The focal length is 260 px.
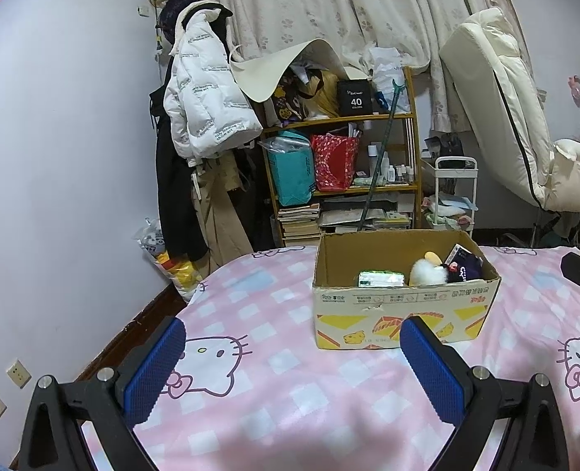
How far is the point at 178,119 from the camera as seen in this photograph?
0.84 m

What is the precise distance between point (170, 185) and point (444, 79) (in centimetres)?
139.3

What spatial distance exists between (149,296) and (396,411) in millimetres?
1252

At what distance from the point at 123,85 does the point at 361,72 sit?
120.0cm

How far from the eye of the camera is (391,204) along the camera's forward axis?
1176mm

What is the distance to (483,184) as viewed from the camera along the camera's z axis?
3.758 feet

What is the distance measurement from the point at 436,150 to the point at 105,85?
1534 mm

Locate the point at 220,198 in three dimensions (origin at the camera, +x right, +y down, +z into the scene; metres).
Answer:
(-0.318, -0.173, 1.139)

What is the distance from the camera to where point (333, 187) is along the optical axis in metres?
1.12

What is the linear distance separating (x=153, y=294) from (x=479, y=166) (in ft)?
6.24

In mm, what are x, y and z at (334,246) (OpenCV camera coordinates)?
(73, 18, 409)

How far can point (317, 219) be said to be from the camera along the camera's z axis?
119.6 cm

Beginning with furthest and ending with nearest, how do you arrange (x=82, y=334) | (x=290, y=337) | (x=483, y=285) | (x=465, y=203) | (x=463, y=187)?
(x=463, y=187)
(x=465, y=203)
(x=82, y=334)
(x=290, y=337)
(x=483, y=285)

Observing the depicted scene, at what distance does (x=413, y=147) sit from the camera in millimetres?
1018

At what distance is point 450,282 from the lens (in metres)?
0.25

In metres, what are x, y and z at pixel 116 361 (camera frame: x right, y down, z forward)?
(-0.807, 0.571, 0.870)

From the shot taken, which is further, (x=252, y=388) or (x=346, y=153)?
(x=346, y=153)

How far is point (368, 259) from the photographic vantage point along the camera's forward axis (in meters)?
0.41

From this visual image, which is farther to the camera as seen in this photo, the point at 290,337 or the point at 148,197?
the point at 148,197

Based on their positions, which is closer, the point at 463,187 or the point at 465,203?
the point at 465,203

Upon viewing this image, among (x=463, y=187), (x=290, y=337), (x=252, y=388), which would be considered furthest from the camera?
(x=463, y=187)

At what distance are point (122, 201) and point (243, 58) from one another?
0.94 meters

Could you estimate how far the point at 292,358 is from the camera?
319 mm
